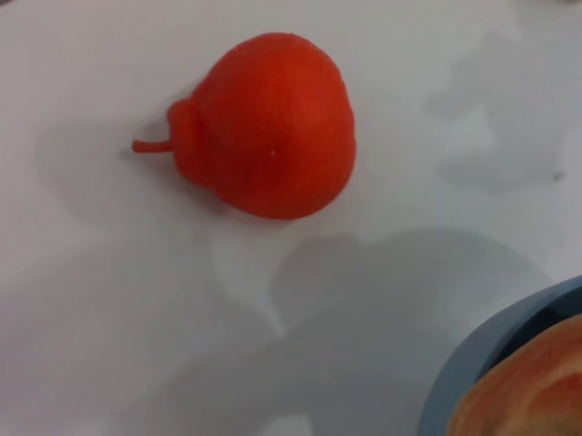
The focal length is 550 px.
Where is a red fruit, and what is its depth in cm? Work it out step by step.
Position in the image: (261, 135)
Edge pixels: (206, 77), (327, 204)
Size in the image = √((327 − 206)² + (204 − 77)²) = 175 px
Actual size ≈ 7.9 cm
Distance = focal length × actual size / size in the image = 550 × 7.9 / 175 = 24.8 cm
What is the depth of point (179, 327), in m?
0.254
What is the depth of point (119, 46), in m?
0.289
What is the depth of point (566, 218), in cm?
29.9
